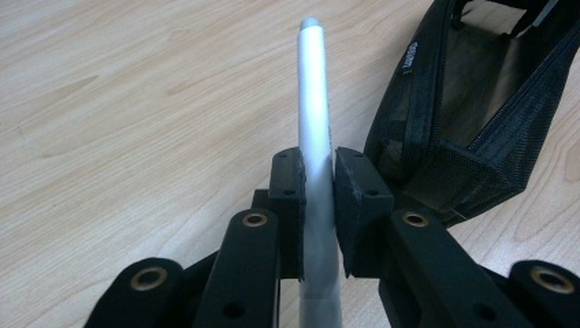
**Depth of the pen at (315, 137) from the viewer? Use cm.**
10.9

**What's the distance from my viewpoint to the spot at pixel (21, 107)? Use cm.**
21.9

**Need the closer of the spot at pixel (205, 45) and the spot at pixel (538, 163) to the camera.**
spot at pixel (538, 163)

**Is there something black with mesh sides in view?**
Yes, on the right.

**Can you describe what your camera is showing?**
My black gripper jaws are closed around a slim silver pen-like object above a pale wood-grain surface, with a black mesh container on the right.

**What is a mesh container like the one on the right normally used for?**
It is normally used for holding or storing small items.

